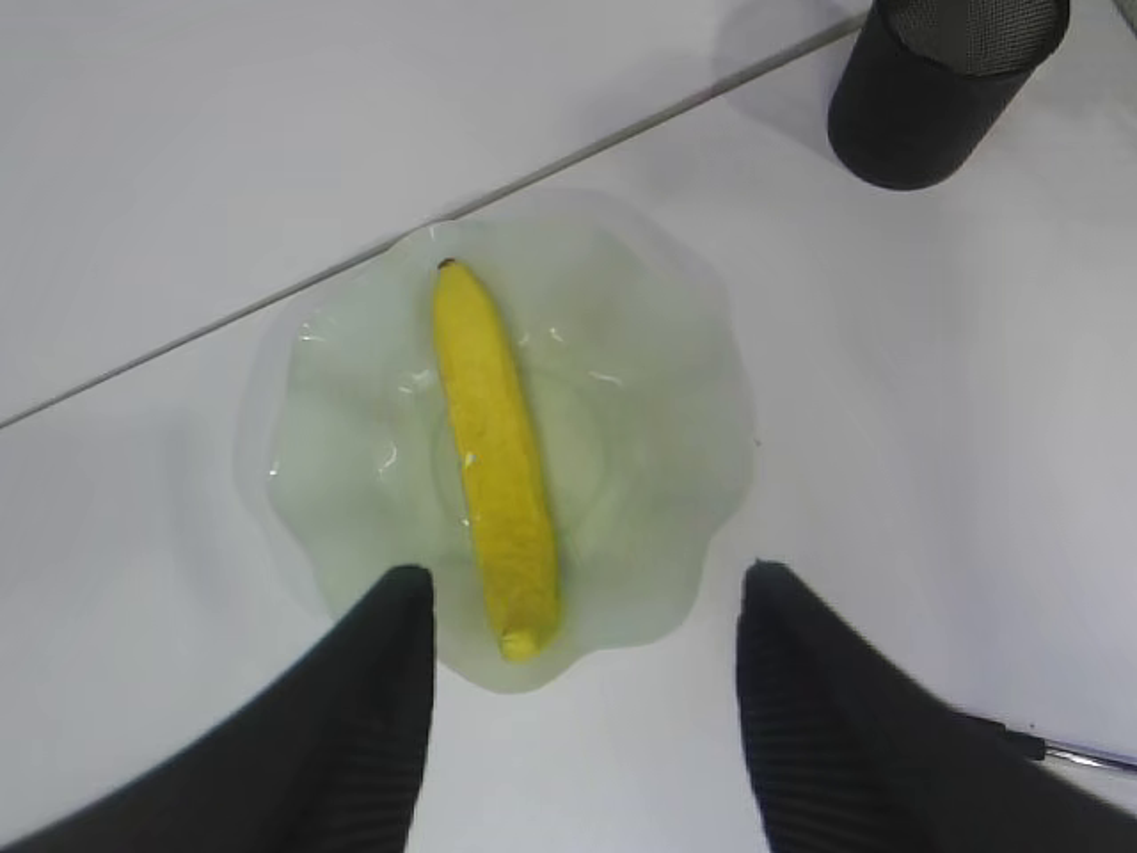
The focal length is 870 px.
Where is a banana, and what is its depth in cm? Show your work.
Location: (510, 525)
Edge pixels: (460, 263), (536, 654)
Span in pixels = √((536 − 460)² + (654 − 263)²) = 398 px
Physical span ≈ 18.4 cm
Distance from the camera = focal length × physical span / span in pixels = 870 × 18.4 / 398 = 40.2 cm
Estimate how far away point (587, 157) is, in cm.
49.7
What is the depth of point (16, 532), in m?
0.453
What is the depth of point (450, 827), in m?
0.409
